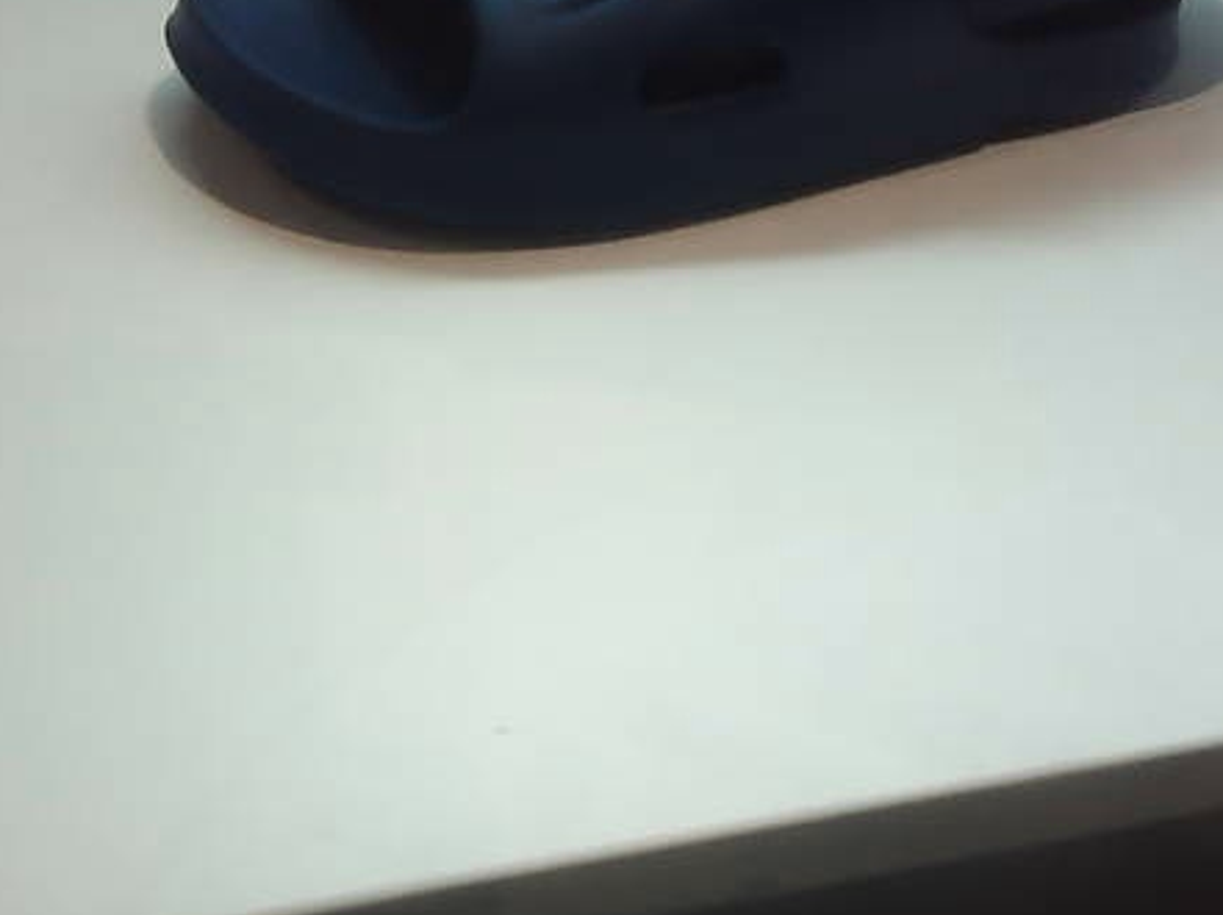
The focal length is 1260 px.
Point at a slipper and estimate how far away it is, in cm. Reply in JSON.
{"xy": [553, 87], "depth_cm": 27.1}
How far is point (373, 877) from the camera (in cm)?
18.1
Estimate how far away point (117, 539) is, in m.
0.220
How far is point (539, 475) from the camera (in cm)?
23.9
